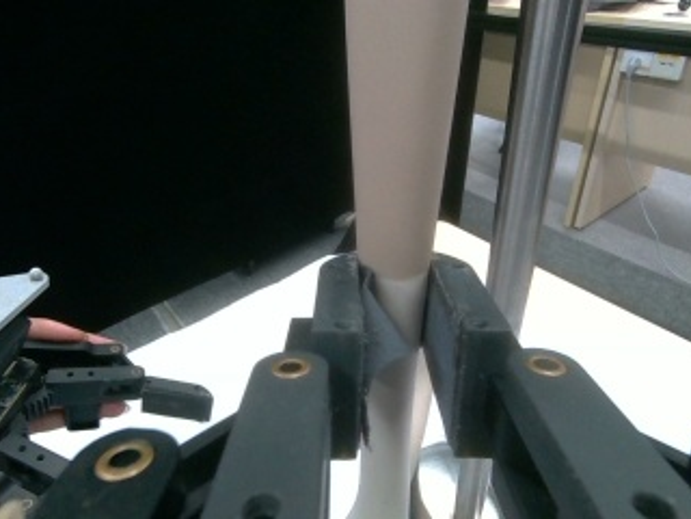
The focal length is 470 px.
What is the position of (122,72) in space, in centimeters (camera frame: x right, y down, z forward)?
(-37.4, -31.3, 78.5)

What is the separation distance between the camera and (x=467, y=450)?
0.08m

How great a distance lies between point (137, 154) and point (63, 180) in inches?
5.06

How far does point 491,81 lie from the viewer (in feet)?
5.21

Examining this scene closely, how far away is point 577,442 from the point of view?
53mm

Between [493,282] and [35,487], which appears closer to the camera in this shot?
[493,282]

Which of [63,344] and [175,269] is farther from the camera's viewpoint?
[175,269]

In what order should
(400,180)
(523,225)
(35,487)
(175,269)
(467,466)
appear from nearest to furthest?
(400,180) < (523,225) < (35,487) < (467,466) < (175,269)

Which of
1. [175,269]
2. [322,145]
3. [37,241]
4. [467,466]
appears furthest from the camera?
[322,145]

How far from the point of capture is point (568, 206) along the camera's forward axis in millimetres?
1584

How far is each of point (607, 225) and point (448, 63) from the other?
1.77 metres

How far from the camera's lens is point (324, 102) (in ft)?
3.53

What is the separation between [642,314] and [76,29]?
1.42 m

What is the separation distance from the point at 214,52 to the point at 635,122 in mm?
1170

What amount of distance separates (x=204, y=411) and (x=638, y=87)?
1.47 metres

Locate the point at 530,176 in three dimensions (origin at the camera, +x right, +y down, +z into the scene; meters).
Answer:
(0.060, -0.027, 0.151)

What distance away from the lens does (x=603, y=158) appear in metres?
1.47

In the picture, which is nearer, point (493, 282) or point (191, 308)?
point (493, 282)

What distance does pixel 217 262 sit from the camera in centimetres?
106.7

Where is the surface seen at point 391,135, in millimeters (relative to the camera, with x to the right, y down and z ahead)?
(7, -20, 75)

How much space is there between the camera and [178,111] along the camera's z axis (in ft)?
2.85

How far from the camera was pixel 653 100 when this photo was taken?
1271mm

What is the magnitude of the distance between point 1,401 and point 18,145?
2.177 ft
